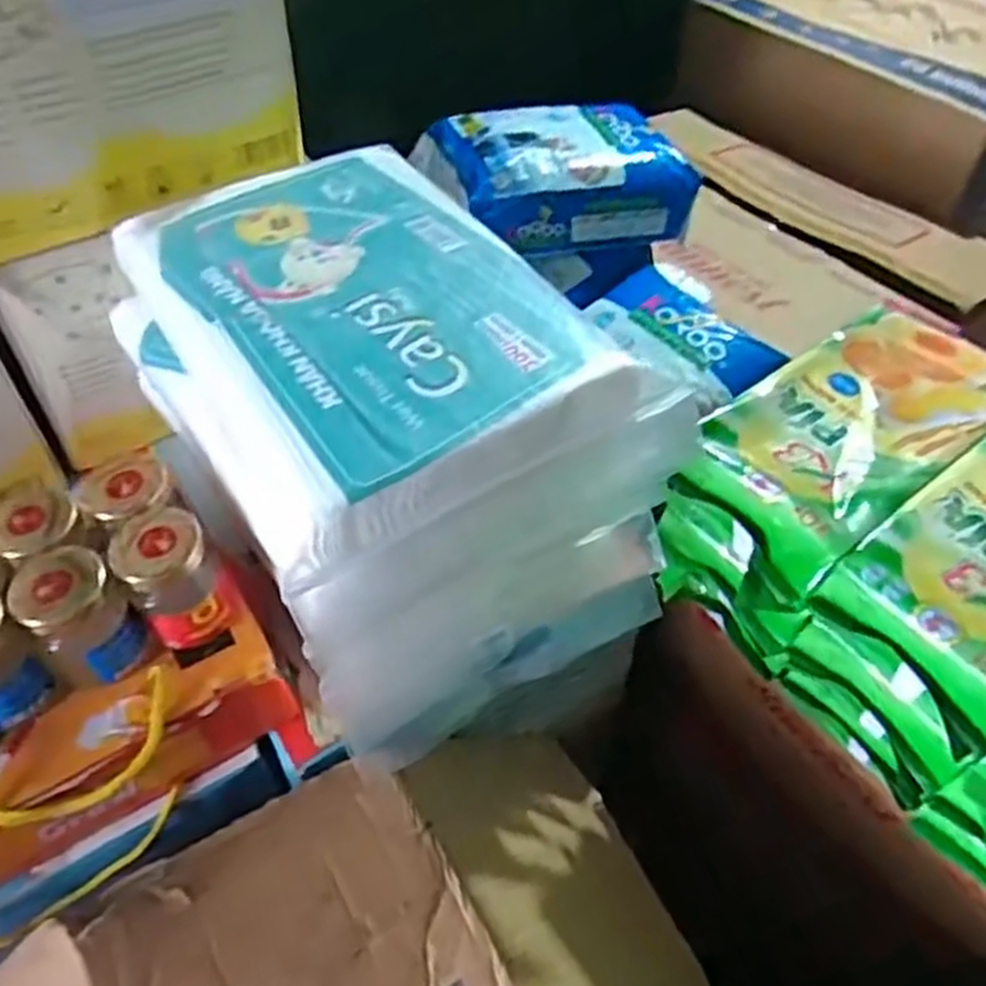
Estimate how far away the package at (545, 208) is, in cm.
82.3
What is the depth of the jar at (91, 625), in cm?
47.7
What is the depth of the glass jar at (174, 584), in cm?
49.1
